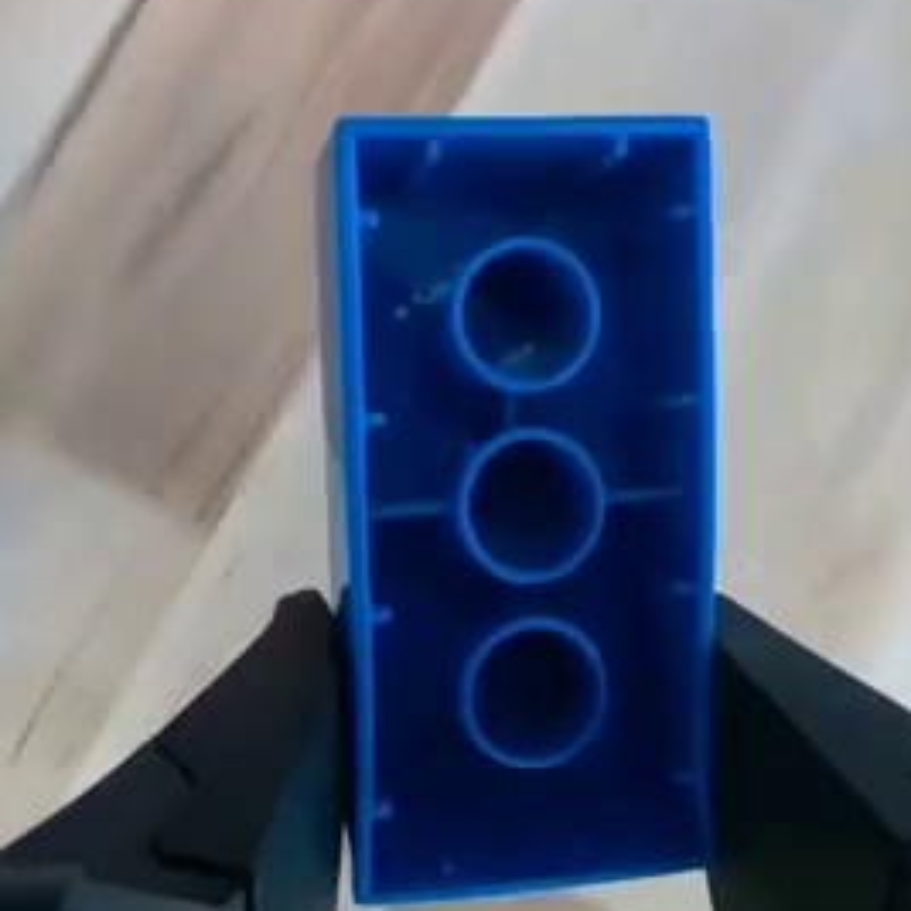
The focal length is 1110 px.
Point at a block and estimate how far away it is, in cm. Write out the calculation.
Position in the image: (513, 230)
Opposite edges: (514, 121), (528, 889)
Span in pixels = sqrt((528 - 514)**2 + (889 - 121)**2) = 768 px
Physical span ~ 6.1 cm
Distance from the camera = focal length * physical span / span in pixels = 1110 * 6.1 / 768 = 8.8 cm
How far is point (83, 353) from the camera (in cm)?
14.3
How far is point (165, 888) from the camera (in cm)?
5.6
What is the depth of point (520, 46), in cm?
15.6
